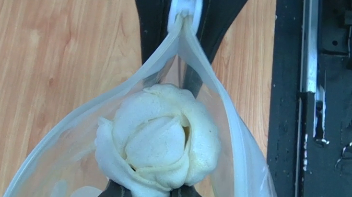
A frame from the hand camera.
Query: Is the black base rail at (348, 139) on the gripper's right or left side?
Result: Right, that's it.
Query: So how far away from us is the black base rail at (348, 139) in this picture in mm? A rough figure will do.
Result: Around 337 millimetres.
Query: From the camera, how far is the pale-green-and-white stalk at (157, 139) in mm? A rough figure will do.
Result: The pale-green-and-white stalk at (157, 139) sits about 105 millimetres away.
